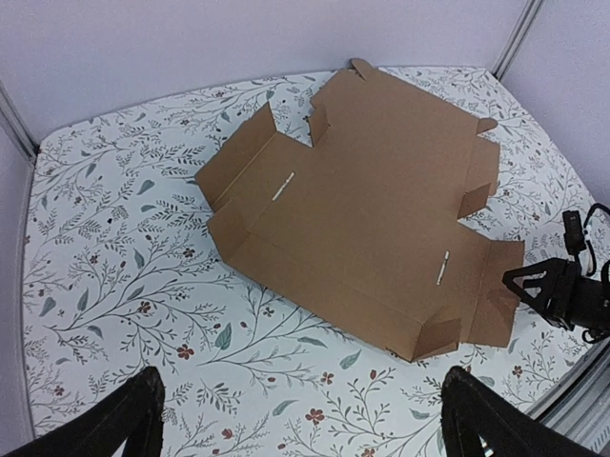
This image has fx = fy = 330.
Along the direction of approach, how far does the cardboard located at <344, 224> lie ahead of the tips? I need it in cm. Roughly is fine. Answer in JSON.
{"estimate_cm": 34}

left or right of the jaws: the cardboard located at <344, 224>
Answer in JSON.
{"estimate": "right"}

